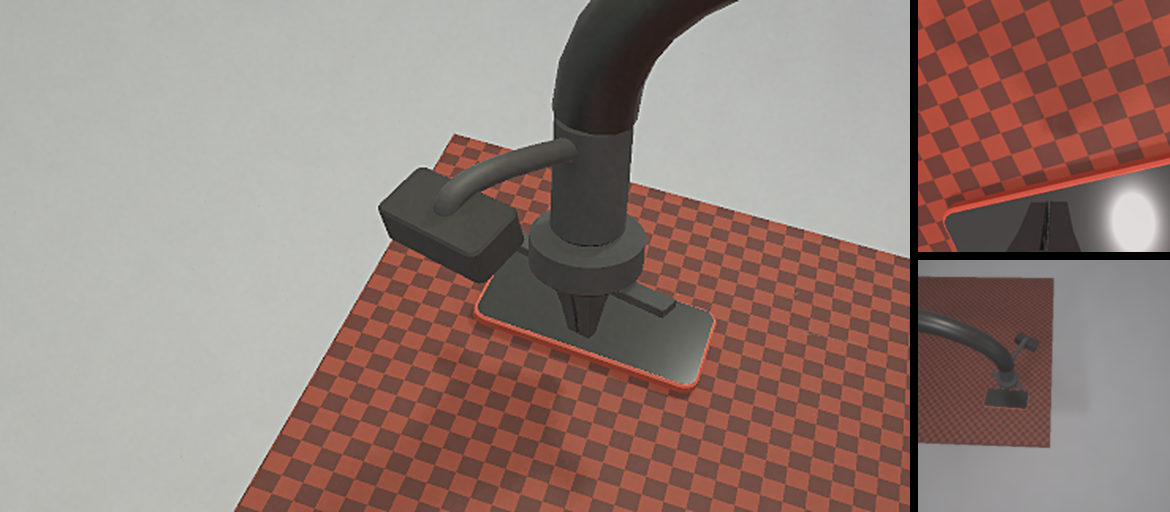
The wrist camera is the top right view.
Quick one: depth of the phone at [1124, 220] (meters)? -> Roughly 0.174 m
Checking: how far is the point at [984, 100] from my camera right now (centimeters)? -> Roughly 17.4 cm
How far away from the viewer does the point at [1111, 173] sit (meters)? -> Roughly 0.166 m
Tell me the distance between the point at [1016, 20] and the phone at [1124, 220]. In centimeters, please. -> Roughly 11.5 cm
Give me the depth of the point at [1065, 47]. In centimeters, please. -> Roughly 15.1 cm
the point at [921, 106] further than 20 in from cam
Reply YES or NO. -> NO
